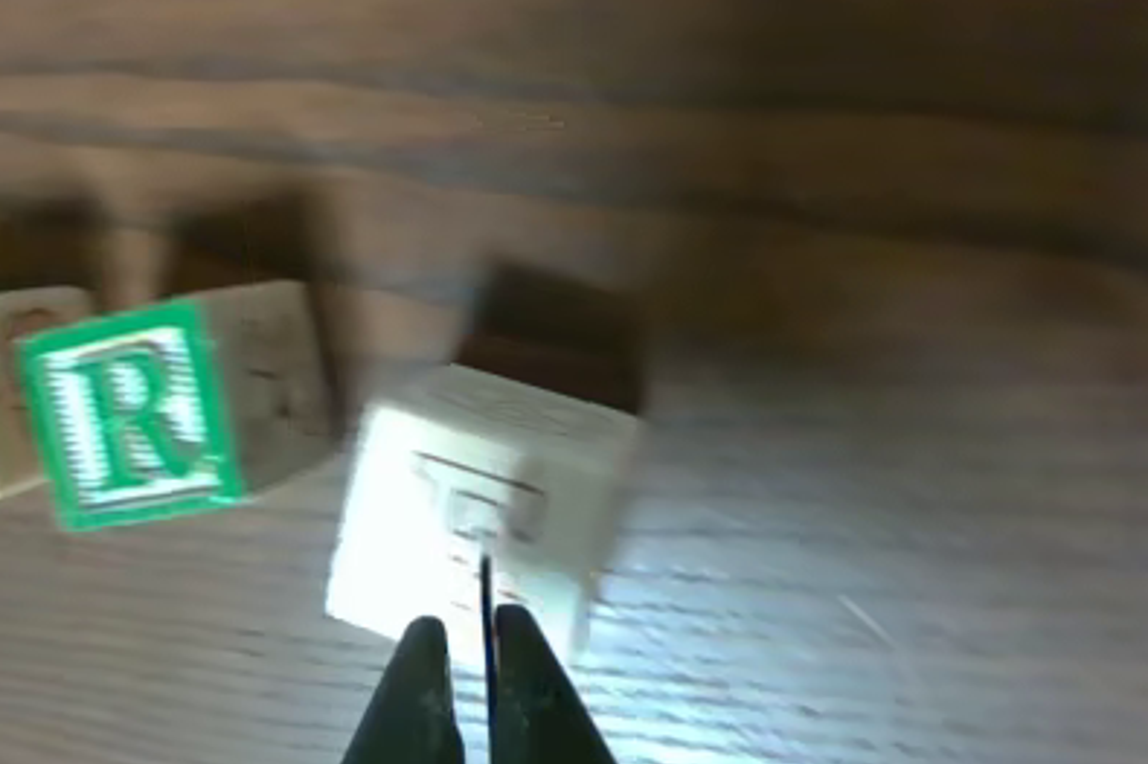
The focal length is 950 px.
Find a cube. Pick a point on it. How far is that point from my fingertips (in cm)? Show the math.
Where the fingertips would meet: at (439, 693), depth ≈ 9.5 cm
Cube: at (492, 463), depth ≈ 11.0 cm
Forward = object depth - fingertip depth = 11.0 - 9.5 = 1.5 cm
Right of the fingertips ≈ 0.6 cm
Down from the fingertips ≈ -2.1 cm
Total distance = sqrt(forward^2 + right^2 + down^2) = sqrt(1.5^2 + 0.6^2 + (-2.1)^2) = 2.6 cm
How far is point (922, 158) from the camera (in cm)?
11.8
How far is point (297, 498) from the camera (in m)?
0.15
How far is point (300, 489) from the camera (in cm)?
15.2
